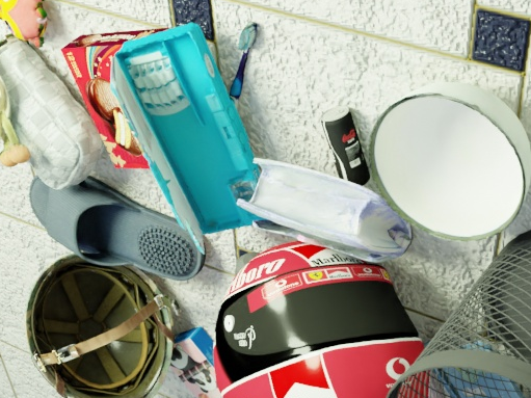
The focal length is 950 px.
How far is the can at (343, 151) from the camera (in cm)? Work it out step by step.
Endpoints: (336, 107), (360, 184)
Physical size ≈ 8.2 cm
Size in pixels = √((360 − 336)² + (184 − 107)²) = 81 px
Depth = focal length × physical size ÷ size in pixels = 950 × 8.2 ÷ 81 = 96.2 cm
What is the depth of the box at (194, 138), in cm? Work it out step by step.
Endpoints: (145, 36), (232, 230)
Physical size ≈ 22.2 cm
Size in pixels = √((232 − 145)² + (230 − 36)²) = 213 px
Depth = focal length × physical size ÷ size in pixels = 950 × 22.2 ÷ 213 = 99.0 cm
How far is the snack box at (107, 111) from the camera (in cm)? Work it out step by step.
Endpoints: (117, 32), (117, 168)
Physical size ≈ 15.4 cm
Size in pixels = 168 − 32 = 136 px
Depth = focal length × physical size ÷ size in pixels = 950 × 15.4 ÷ 136 = 107.6 cm
